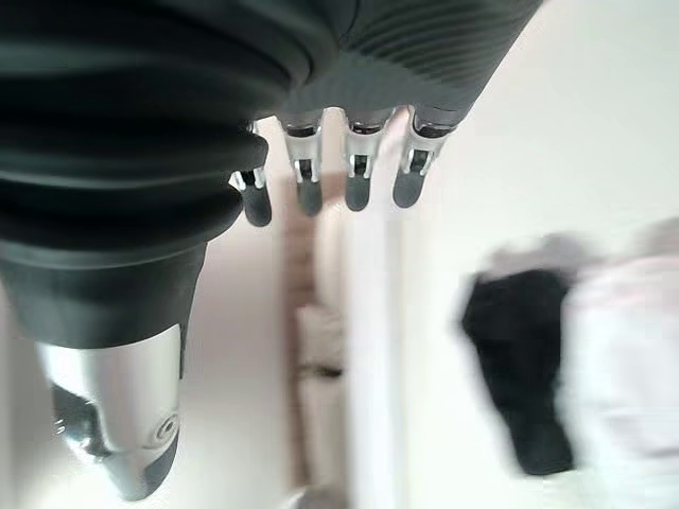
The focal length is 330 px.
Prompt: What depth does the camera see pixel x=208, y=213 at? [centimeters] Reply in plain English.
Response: The depth of pixel x=208, y=213 is 6.9 cm.

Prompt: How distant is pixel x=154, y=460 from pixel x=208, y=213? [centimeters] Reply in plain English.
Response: The vector from pixel x=208, y=213 to pixel x=154, y=460 has a length of 10.2 cm.

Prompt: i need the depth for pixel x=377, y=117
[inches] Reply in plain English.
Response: The distance from the camera to pixel x=377, y=117 is 4.5 in.

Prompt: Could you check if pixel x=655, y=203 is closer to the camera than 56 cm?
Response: yes

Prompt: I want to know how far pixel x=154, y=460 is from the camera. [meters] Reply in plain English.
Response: Looking through the camera, pixel x=154, y=460 is about 0.119 m away.

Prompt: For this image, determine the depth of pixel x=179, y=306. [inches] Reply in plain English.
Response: Pixel x=179, y=306 is at a depth of 3.5 in.

